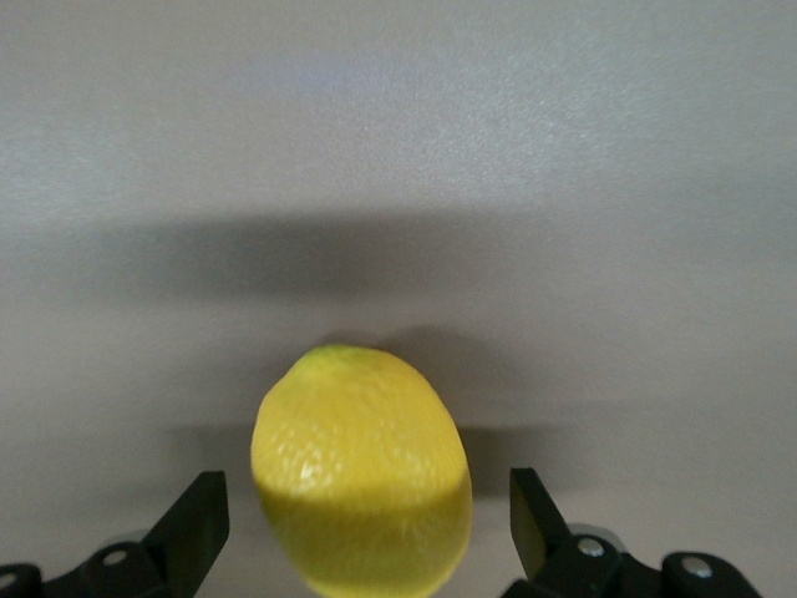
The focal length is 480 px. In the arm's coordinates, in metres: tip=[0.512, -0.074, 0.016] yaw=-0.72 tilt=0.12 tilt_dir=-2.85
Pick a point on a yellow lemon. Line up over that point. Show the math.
Yellow lemon: pixel (361, 471)
Going straight down, the gripper lands at: (369, 476)
Gap right in the image ≈ 0.002 m
Gap up in the image ≈ 0.020 m
Image right, in the arm's axes = (cos(yaw), sin(yaw)) = (cos(-0.72), sin(-0.72)) = (0.752, -0.659)
Image up, in the arm's axes = (-sin(yaw), cos(yaw)) = (0.659, 0.752)
Move = gap right × image right + gap up × image up = 0.002 × (0.752, -0.659) + 0.020 × (0.659, 0.752) = (0.015, 0.014) m
New position = tip + move = (0.512, -0.074) + (0.015, 0.014) = (0.527, -0.060) m
Distance to move = √(0.015² + 0.014²) = 0.021 m
Already lined up (within 0.02 m)? 0.021 ≥ 0.02, so no
